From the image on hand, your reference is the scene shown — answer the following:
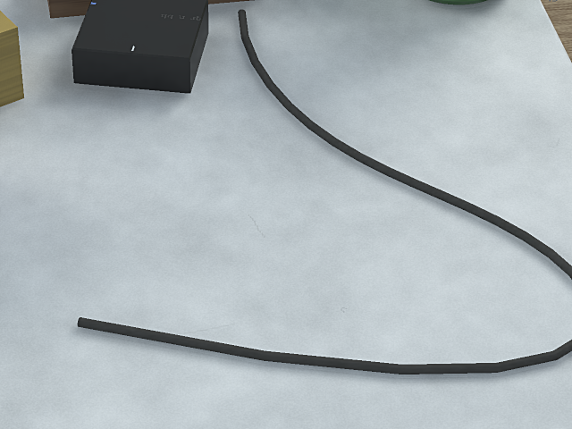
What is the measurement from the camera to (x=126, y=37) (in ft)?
2.965

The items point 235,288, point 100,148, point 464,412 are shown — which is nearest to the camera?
point 464,412

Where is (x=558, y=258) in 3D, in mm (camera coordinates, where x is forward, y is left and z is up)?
(803, -122, -20)

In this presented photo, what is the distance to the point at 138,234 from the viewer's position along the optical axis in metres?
0.817

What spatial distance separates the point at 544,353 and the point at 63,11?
0.347 m

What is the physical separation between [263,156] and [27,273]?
0.136 m

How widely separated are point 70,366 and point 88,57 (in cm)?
20.6

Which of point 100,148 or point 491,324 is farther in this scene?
point 100,148

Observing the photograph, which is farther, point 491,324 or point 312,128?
point 312,128

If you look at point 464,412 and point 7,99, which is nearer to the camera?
point 464,412

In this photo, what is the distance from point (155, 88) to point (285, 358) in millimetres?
208

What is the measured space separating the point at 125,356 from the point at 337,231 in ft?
0.408

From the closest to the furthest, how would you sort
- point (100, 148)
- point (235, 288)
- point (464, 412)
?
point (464, 412)
point (235, 288)
point (100, 148)

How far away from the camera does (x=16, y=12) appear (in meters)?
0.960

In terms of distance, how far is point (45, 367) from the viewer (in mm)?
749

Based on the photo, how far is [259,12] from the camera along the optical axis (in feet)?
3.163

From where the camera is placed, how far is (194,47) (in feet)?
2.954

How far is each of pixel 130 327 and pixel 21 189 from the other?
0.379 ft

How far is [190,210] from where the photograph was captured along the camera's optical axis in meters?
0.831

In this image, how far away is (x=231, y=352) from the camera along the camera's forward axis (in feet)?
2.473

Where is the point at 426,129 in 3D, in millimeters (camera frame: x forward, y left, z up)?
(884, -70, 42)

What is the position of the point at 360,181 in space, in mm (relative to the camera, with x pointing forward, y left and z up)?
(850, -36, 16)

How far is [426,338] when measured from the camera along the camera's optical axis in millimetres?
767
